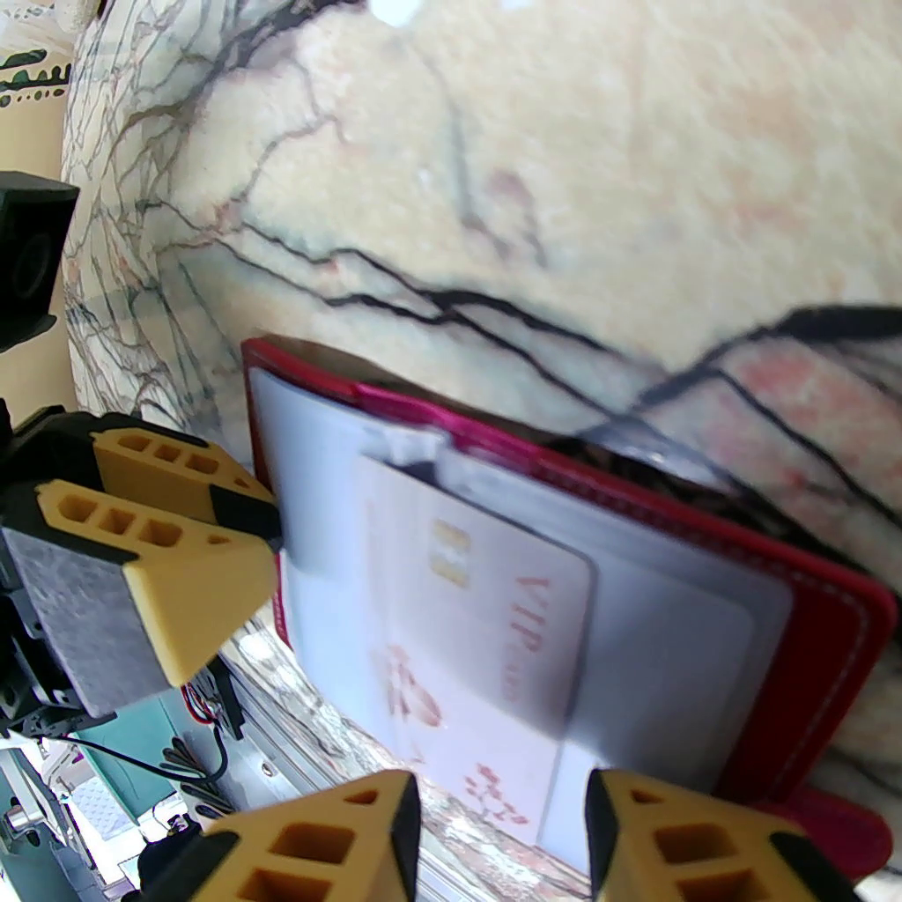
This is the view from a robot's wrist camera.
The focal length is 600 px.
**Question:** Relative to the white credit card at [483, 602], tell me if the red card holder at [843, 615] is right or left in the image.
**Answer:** right

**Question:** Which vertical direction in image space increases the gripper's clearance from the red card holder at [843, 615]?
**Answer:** down

